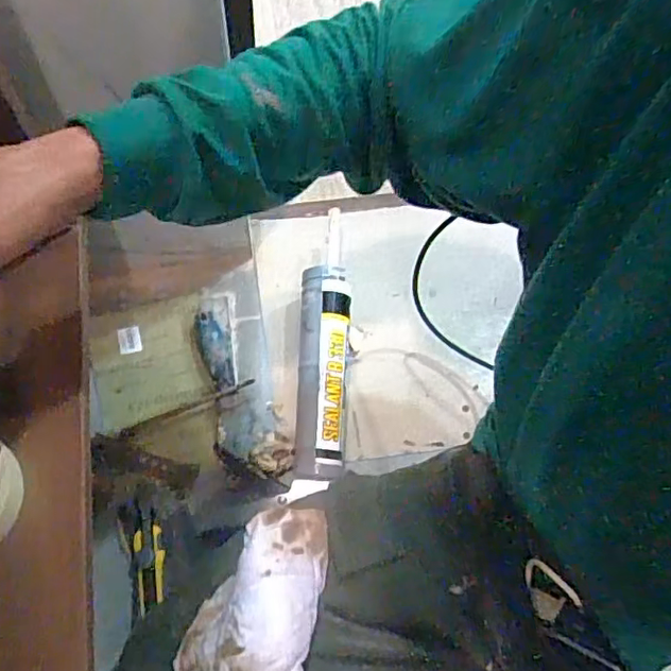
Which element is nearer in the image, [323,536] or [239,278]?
[323,536]

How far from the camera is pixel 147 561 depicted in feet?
1.951

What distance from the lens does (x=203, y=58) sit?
1.688 ft

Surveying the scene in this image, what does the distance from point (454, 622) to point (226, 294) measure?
439 mm

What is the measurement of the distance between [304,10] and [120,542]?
0.776 m

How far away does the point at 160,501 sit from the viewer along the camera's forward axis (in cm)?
63.2

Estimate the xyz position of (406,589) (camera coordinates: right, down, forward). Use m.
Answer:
(0.056, 0.203, 0.484)

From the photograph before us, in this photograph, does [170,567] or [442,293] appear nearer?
[170,567]

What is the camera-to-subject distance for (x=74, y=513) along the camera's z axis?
0.602 meters

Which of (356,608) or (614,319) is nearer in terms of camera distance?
(614,319)

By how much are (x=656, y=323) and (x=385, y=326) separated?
354 mm

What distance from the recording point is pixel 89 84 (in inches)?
19.34

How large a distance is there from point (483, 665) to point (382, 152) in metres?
0.387

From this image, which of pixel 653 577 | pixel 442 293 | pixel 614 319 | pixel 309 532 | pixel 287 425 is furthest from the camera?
pixel 442 293

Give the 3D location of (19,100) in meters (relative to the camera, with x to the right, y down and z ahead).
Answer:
(-0.242, -0.179, 0.472)

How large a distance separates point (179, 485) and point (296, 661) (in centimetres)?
25.5

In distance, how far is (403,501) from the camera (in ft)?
1.720

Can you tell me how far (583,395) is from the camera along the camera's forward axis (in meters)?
0.433

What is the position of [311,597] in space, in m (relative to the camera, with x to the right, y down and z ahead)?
(-0.018, 0.202, 0.461)

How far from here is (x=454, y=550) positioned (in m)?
0.482

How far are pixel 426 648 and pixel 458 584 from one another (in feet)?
0.199

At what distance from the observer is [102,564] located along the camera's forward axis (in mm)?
585

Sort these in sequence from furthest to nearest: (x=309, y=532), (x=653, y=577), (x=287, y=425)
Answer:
(x=287, y=425) → (x=309, y=532) → (x=653, y=577)
